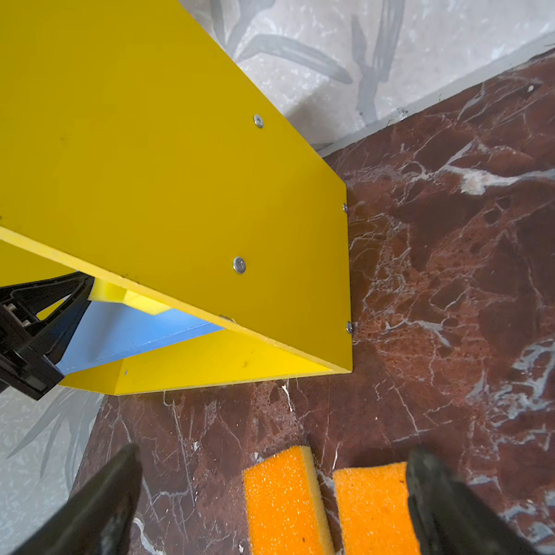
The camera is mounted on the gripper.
Q1. In the picture, do the jaws of the gripper sit to the left or to the right of the blue board at 119,332?
A1. right

Q2. Which direction in the image, down or up, should the blue board at 119,332 be moved toward the orange sponge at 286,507?
A2. down

Q3. Imagine someone sliding the orange sponge over to the blue board at 119,332. Right or left, in the image?
A3. left

